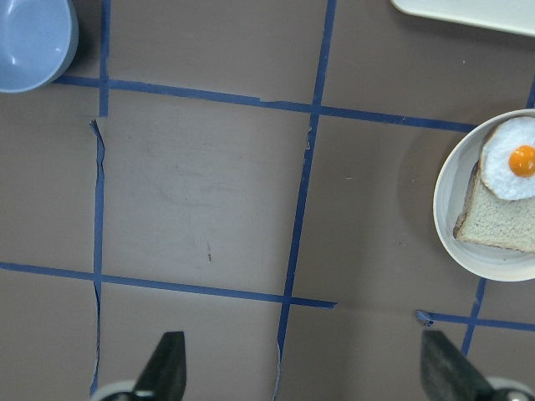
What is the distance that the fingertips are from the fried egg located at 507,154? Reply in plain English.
From the end effector fingertips to the fried egg located at 507,154 it is 373 millimetres.

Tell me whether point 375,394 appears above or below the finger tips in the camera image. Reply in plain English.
In the camera image, point 375,394 is below the finger tips.

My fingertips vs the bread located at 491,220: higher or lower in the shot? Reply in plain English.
The fingertips are lower in the shot.

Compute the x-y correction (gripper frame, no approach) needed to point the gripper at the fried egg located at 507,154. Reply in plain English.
To line the gripper up with the fried egg located at 507,154 in its own frame, it should move 243 millimetres to the right and 80 millimetres up.

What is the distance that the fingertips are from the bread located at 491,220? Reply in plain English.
From the end effector fingertips to the bread located at 491,220 it is 375 millimetres.

